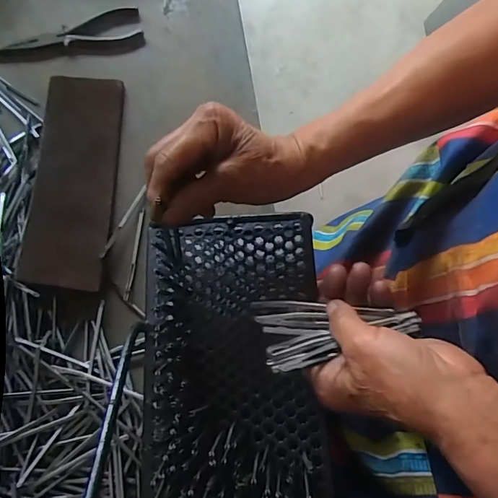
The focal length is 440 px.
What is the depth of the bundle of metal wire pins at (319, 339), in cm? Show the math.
Opposite edges: (254, 320), (421, 320)
True span ≈ 12.1 cm
Span in the image = 421 − 254 = 167 px
Distance from the camera = focal length × true span ÷ span in the image = 440 × 12.1 ÷ 167 = 31.9 cm
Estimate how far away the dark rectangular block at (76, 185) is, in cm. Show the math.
Opposite edges: (94, 78), (57, 287)
True span ≈ 23.4 cm
Span in the image = √((94 − 57)² + (287 − 78)²) = 212 px
Distance from the camera = focal length × true span ÷ span in the image = 440 × 23.4 ÷ 212 = 48.6 cm
